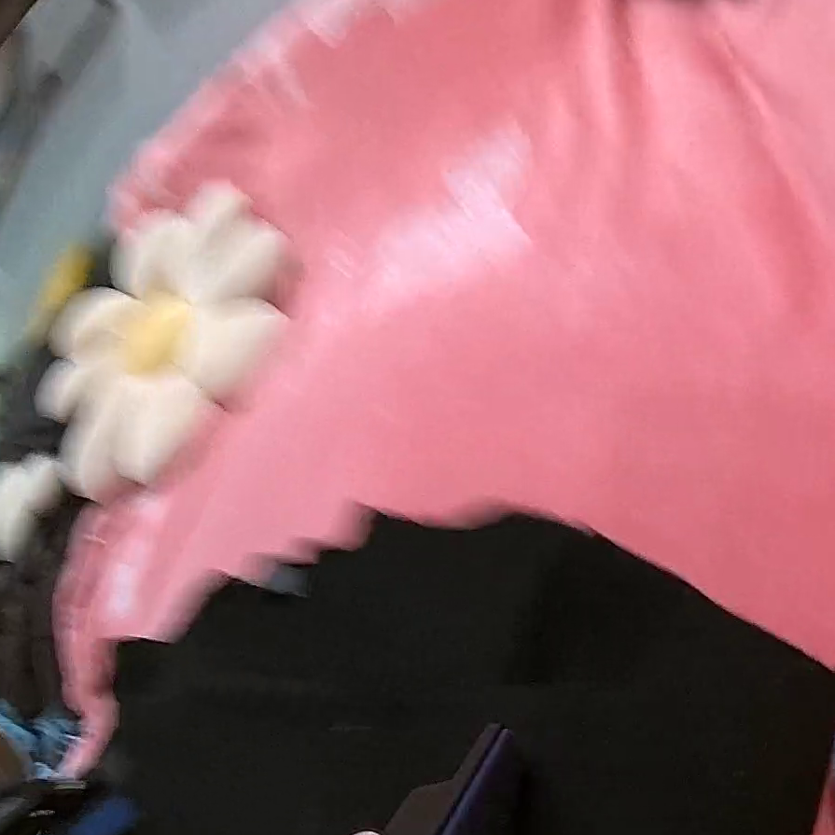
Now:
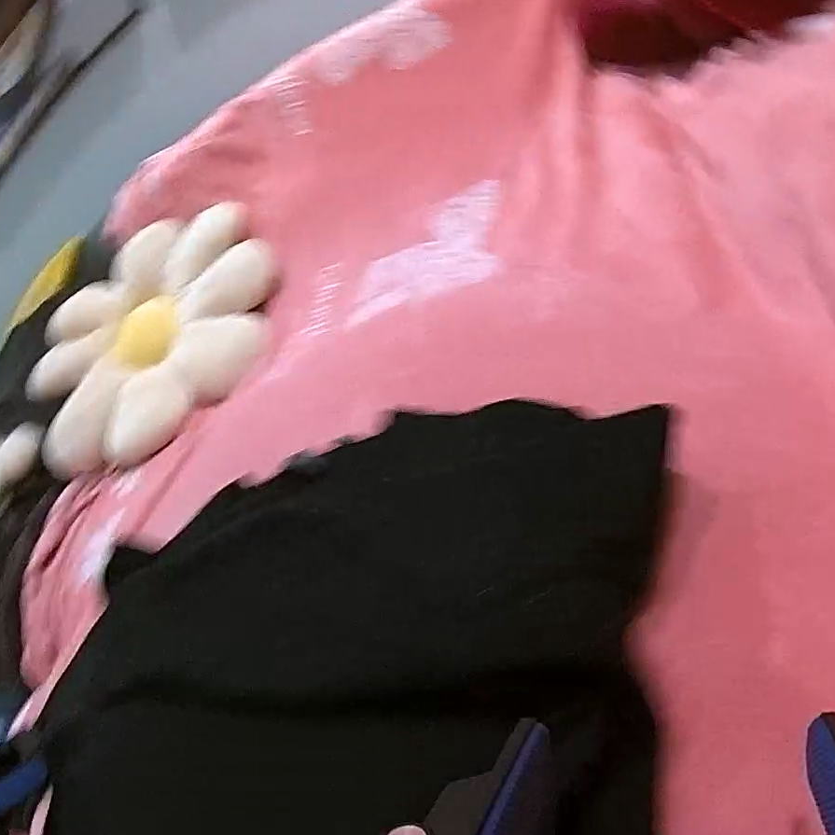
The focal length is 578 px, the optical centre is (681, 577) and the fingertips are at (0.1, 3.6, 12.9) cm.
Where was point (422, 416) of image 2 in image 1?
[404, 521]
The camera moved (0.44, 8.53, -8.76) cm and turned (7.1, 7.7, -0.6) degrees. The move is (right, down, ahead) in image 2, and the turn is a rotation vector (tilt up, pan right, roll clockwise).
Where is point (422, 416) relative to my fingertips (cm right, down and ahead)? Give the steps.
Same point in image 1: (404, 521)
Lens distortion: too large to triangulate
Estimated depth ≈ 28.5 cm
Right of the camera ≈ -14.2 cm
Down from the camera ≈ -8.8 cm
Offset = (right, down, depth) - fingertips = (-14.2, -8.8, 28.5) - (0.1, 3.6, 12.9) = (-14.3, -12.4, 15.6) cm
Between the fingers? no
